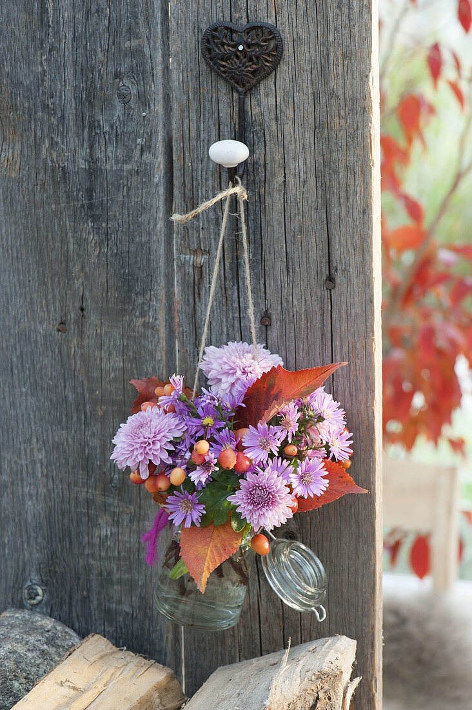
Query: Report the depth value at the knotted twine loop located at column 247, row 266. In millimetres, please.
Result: 899 millimetres
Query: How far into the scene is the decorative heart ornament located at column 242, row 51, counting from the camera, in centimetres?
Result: 90.3 centimetres
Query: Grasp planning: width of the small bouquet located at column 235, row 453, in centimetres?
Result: 18.5 centimetres
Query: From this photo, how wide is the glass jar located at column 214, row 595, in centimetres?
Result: 8.7 centimetres
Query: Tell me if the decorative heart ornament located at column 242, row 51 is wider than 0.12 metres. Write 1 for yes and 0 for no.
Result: 0
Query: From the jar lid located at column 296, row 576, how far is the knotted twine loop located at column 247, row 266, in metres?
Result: 0.297 metres
